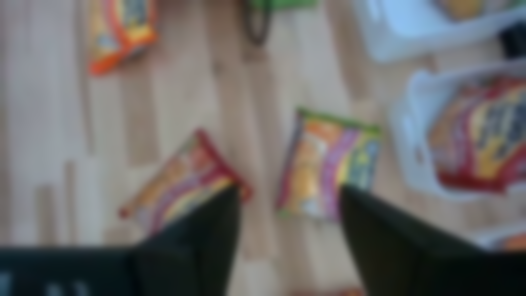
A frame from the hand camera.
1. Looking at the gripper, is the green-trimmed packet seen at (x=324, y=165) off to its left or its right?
Right.
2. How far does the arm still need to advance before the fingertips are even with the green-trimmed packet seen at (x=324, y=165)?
196 millimeters.
